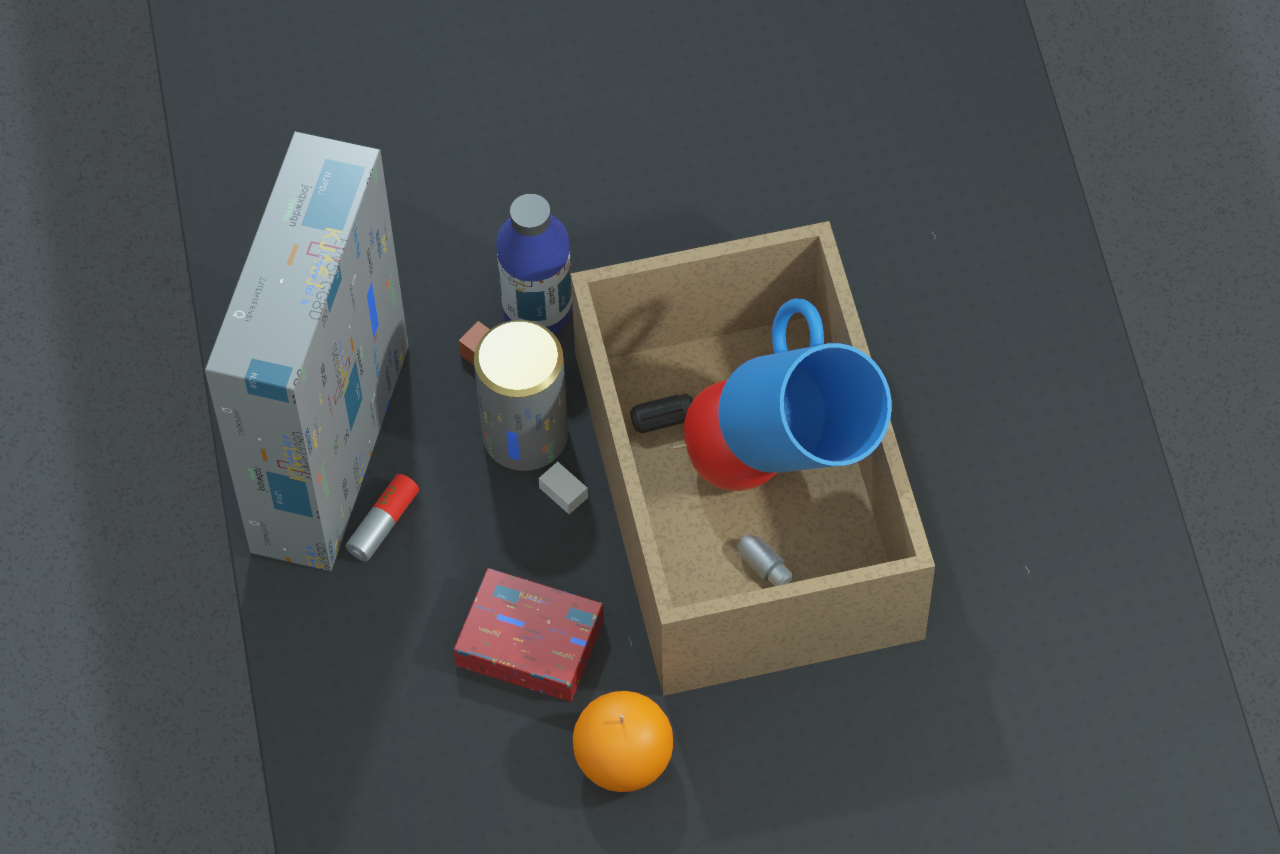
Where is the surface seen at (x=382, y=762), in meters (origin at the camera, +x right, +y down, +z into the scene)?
(-0.188, 0.245, 2.476)

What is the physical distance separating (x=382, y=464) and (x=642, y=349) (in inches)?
8.74

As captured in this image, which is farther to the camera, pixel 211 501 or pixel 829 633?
pixel 211 501

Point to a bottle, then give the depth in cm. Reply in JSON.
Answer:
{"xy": [534, 265], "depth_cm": 256.3}

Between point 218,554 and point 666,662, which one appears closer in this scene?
point 666,662

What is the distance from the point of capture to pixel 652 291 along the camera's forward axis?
8.420 ft

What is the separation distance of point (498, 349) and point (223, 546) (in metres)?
1.12

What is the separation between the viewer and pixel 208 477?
360.2 cm

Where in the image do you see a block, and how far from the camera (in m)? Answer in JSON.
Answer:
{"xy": [563, 487], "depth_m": 2.568}

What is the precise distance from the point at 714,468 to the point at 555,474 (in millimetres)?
129

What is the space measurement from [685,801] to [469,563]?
0.830ft

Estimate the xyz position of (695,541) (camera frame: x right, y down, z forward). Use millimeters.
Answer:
(42, 86, 2558)

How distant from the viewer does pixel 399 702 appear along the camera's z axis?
2500 mm

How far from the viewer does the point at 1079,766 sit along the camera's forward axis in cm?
246.7

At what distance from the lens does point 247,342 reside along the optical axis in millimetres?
2331

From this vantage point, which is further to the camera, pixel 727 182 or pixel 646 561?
pixel 727 182

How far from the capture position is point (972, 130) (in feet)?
8.99

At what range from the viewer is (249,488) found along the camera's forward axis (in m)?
2.46

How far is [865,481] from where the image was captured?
2.57 metres
